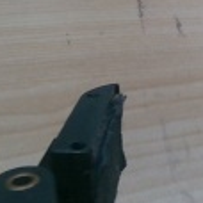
- Is the surface at [77, 161] out past 4 cm from the camera? (yes/no)
- yes
- Tell me which of the surface at [200, 113] and the surface at [171, 38] sits nearer to the lens.
- The surface at [200, 113], by the look of it.
- which is nearer, the surface at [95, 136] or the surface at [146, 27]
- Looks like the surface at [95, 136].
- how far is the surface at [36, 102] from the surface at [146, 27] in real life
In cm, please.
- That's roughly 7.6 cm.
- Estimate how far from the lens the surface at [36, 102] is. In cm, please.
- 19.7 cm or so.
- how far between the surface at [171, 38] and the surface at [77, 161]
In cm, please.
- Straight line: 15.5 cm.
- Find the depth of the surface at [2, 84]. In cm, please.
- 20.5 cm or so.
